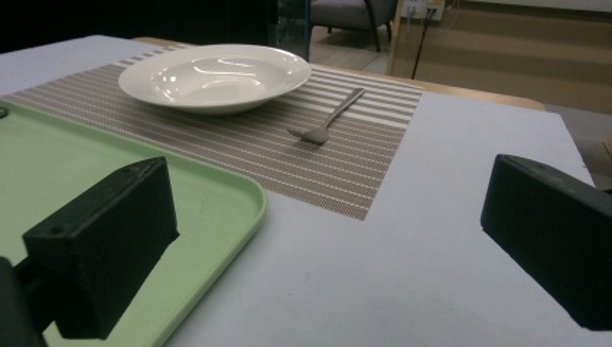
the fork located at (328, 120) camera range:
0.333 metres
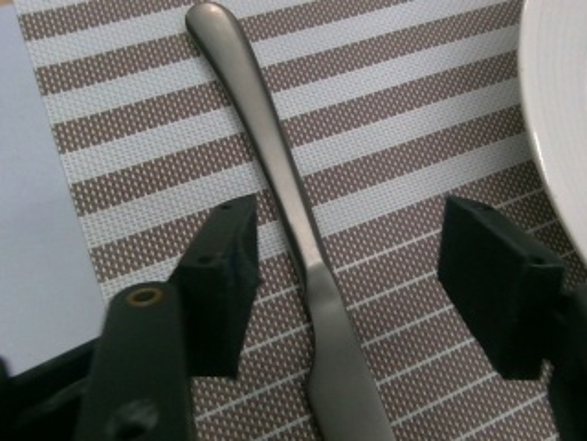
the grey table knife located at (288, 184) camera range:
0.137 metres
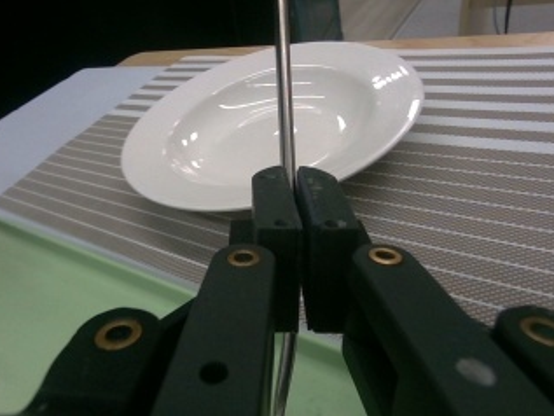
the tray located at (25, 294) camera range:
0.231 metres
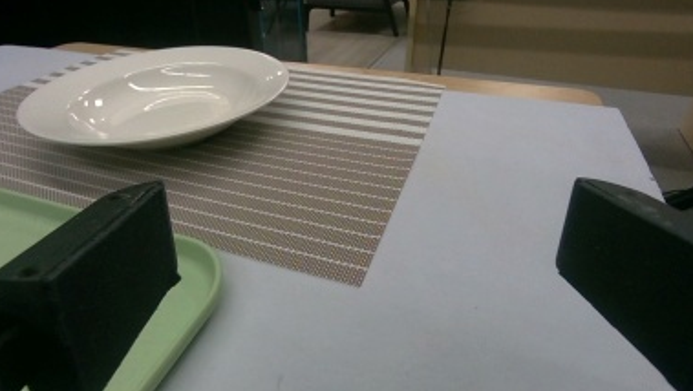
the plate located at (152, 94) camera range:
0.385 metres
